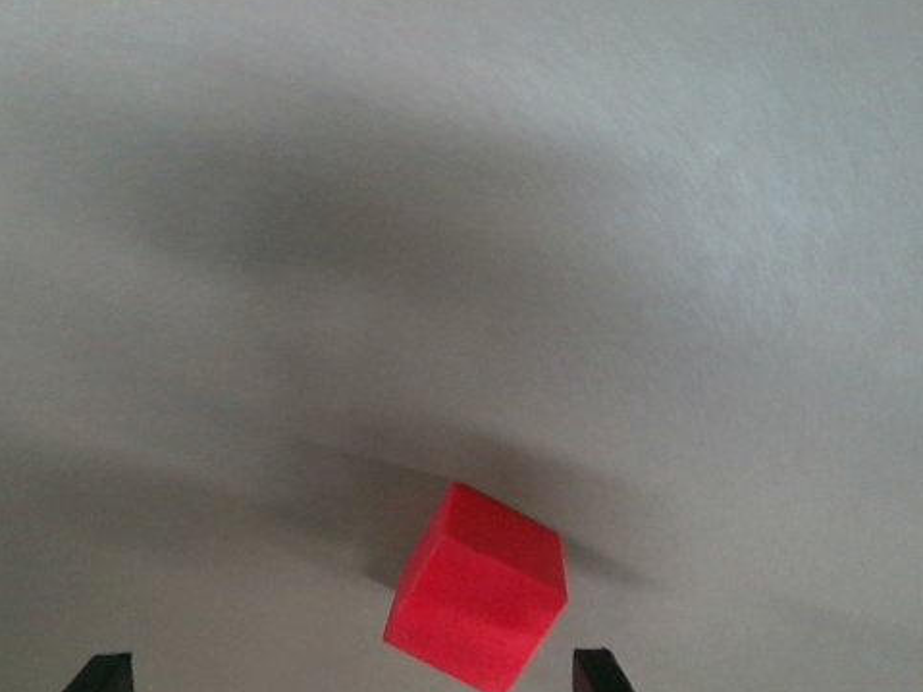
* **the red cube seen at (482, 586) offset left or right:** 30 mm to the right
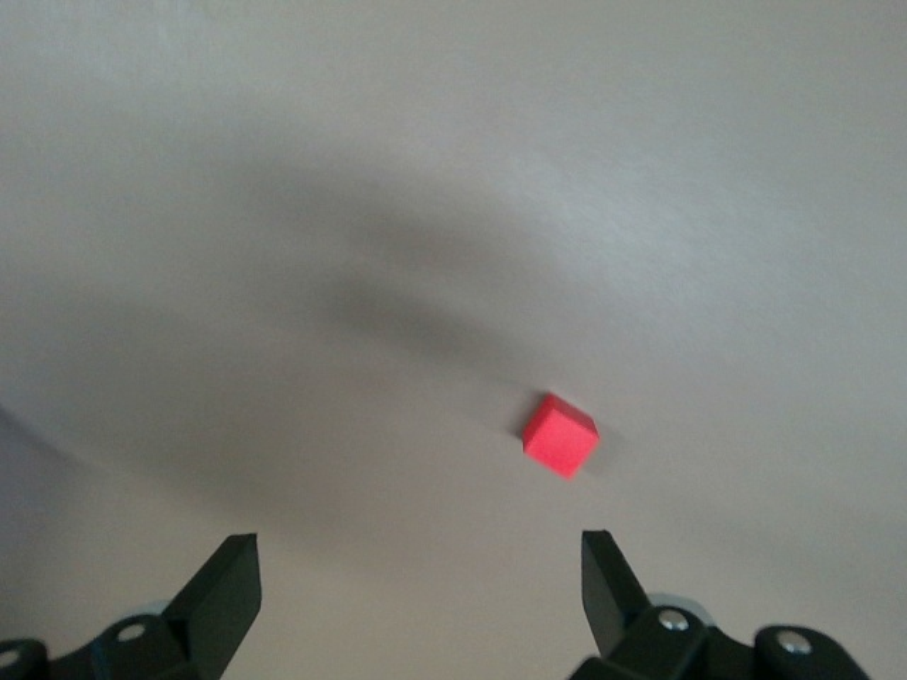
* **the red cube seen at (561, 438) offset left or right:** 79 mm to the right
